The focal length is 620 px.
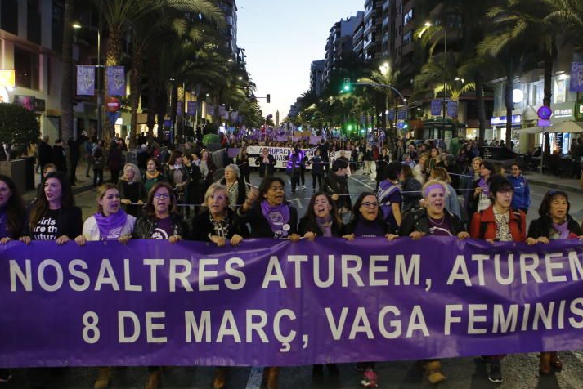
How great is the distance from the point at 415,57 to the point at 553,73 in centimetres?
3568

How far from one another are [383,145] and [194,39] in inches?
546

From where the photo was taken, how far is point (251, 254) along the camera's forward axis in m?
4.86

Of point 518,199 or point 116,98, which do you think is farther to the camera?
point 116,98

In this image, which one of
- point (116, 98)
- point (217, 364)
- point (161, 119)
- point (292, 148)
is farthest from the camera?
point (161, 119)

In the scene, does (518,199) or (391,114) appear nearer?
(518,199)

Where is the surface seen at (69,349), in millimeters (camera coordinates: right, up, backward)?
(-1707, -1194, -4860)

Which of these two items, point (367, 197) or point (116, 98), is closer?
point (367, 197)

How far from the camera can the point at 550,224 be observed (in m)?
5.28

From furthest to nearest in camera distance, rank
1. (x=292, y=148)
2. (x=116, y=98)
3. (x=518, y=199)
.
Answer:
1. (x=116, y=98)
2. (x=292, y=148)
3. (x=518, y=199)

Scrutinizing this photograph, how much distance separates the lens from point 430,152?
1376 cm

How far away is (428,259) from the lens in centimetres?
494

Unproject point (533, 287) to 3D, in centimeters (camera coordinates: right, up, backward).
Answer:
(195, -75, -493)

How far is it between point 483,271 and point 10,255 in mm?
3738

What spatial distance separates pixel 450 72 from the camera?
4941 centimetres

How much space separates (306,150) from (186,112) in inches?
1292

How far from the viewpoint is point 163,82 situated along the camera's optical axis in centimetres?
3890

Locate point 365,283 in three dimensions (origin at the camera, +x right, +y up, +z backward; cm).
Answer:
(59, -70, -491)

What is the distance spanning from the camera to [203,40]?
3671cm

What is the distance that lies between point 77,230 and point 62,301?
68cm

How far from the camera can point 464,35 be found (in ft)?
143

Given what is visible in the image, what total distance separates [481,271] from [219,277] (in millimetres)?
2090

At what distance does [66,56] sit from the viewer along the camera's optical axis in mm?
23434
